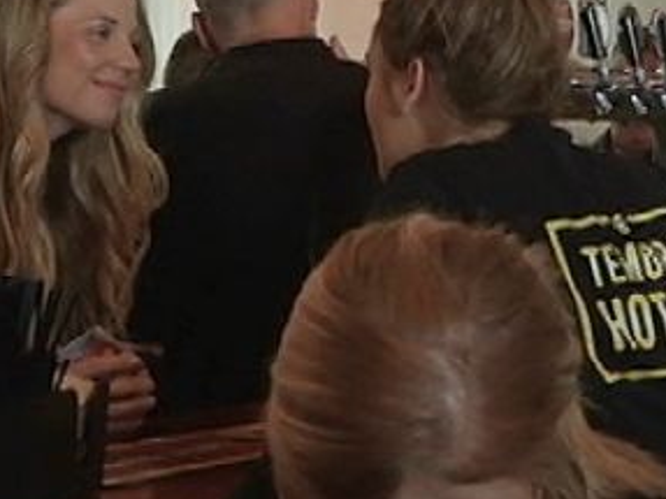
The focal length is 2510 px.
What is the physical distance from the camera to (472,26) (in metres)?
2.84

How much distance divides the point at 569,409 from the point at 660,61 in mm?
2746

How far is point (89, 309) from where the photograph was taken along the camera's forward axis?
10.9 feet

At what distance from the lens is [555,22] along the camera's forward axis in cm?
293

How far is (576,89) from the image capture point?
4.24 m

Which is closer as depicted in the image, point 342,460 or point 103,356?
point 342,460

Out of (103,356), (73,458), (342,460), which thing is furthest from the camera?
(103,356)

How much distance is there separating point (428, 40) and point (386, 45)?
0.08 metres

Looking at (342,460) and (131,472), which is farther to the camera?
(131,472)

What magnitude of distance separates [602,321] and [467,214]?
0.57ft

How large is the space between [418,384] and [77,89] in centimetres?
167

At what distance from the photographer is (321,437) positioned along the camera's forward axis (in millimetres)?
1615

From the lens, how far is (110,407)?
113 inches

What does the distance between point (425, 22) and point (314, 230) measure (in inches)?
40.8

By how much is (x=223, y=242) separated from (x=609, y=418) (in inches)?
56.8

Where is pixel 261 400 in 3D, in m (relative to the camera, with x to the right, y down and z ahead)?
(-0.11, 0.23, 3.82)

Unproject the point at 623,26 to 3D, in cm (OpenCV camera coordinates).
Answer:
(51, -39, 440)

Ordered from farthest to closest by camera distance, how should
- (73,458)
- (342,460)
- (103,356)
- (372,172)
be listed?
(372,172), (103,356), (73,458), (342,460)

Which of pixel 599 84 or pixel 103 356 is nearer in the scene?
pixel 103 356

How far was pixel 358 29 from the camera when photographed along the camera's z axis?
702 cm

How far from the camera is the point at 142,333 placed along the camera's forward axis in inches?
154

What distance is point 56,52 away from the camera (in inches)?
126

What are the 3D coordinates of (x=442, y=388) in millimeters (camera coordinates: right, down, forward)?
(71, 90, 1626)
